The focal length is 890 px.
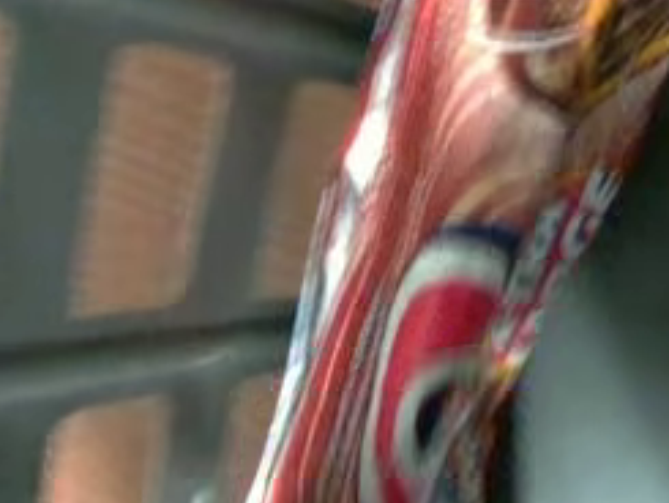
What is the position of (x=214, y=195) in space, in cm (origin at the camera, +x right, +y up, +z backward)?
(-1.2, 0.6, -9.7)

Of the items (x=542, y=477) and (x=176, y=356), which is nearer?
(x=176, y=356)

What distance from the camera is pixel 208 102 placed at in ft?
0.306

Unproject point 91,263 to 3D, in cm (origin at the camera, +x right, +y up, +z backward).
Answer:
(-2.2, -0.1, -9.0)

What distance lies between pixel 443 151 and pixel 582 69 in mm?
15

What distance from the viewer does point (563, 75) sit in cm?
8.0

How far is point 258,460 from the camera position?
4.53 inches

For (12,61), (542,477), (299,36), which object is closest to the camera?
(12,61)

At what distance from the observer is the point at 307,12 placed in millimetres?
98

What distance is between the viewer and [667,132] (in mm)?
111

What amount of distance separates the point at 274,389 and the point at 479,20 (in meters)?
0.053

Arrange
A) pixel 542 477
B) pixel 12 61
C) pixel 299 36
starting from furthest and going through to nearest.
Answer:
pixel 542 477 > pixel 299 36 > pixel 12 61

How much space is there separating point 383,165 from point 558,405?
5.0 centimetres

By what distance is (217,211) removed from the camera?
98 millimetres

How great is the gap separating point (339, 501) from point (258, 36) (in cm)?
4.8

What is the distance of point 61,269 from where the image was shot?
0.286 ft

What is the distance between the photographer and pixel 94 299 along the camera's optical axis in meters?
0.091

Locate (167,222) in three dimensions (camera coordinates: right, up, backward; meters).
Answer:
(-0.016, 0.003, -0.095)

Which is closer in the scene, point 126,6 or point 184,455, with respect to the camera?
point 126,6

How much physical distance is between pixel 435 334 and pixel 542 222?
1.5 cm

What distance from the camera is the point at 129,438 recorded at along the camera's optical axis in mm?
100

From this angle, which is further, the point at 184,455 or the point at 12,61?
the point at 184,455

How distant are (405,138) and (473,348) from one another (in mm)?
22
